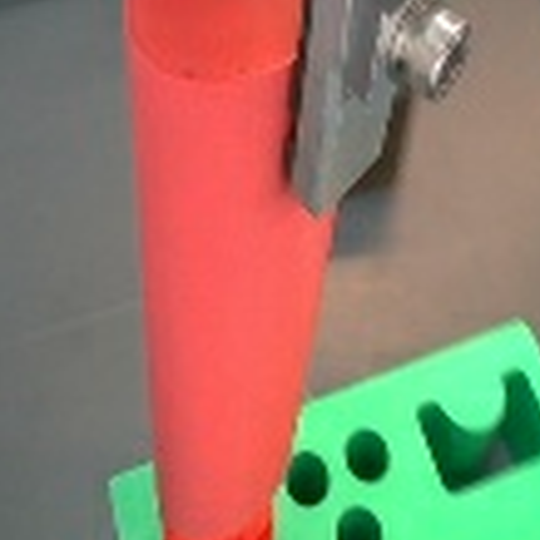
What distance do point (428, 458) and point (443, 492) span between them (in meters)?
0.015

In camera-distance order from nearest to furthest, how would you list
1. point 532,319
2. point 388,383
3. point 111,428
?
1. point 388,383
2. point 111,428
3. point 532,319

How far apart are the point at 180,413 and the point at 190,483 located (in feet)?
0.086

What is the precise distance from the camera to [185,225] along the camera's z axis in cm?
14.2

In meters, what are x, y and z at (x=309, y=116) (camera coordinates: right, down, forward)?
(0.006, -0.018, 0.120)

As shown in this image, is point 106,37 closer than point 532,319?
No

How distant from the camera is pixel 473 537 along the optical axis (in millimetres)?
376

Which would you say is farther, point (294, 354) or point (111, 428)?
point (111, 428)

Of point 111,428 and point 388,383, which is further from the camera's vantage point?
point 111,428

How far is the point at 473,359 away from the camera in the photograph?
1.372 feet

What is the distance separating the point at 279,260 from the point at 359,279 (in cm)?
35.1

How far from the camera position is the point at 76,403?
17.77 inches

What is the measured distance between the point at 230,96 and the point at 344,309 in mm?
374

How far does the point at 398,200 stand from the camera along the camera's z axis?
52.7 cm

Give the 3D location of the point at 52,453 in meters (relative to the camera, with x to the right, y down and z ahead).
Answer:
(-0.125, 0.079, 0.437)

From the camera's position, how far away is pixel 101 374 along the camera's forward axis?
0.461 meters

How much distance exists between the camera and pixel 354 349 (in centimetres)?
47.6

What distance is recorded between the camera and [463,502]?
383 mm

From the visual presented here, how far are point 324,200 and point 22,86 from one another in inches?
19.02

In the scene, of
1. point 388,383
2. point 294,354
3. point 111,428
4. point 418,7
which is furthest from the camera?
point 111,428

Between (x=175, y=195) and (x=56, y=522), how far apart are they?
0.321 metres

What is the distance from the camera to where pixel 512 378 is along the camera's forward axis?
42.2 cm

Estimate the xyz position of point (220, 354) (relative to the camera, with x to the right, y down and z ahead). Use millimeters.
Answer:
(-11, 13, 167)
